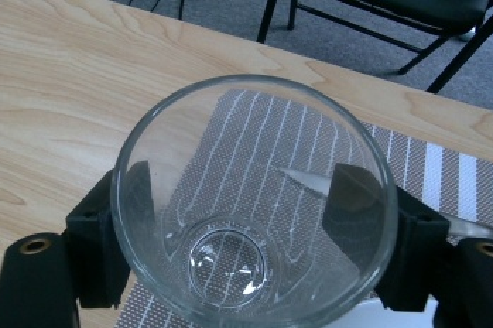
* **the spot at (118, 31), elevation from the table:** 0.0 centimeters
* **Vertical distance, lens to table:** 18.6 centimeters
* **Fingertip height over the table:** 8.2 centimeters
